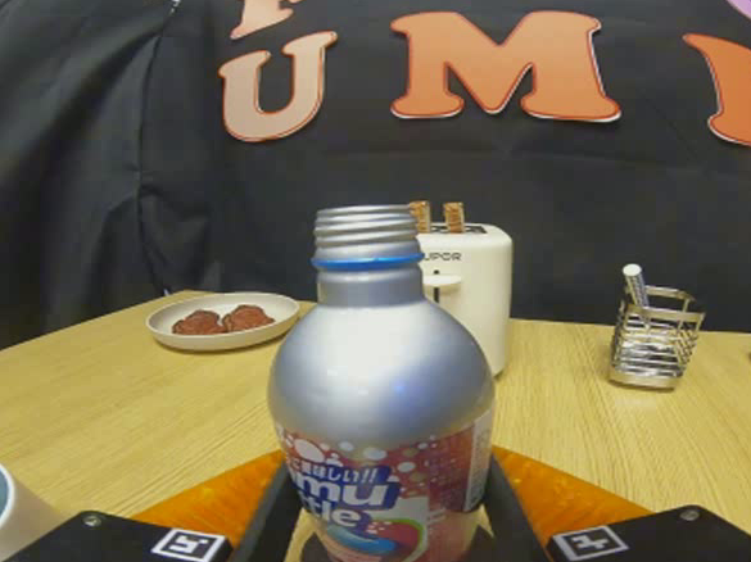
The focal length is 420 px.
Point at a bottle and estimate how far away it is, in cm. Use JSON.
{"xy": [381, 408], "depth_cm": 9.6}
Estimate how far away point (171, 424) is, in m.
0.32
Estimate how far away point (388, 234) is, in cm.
10.4
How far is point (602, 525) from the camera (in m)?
0.08
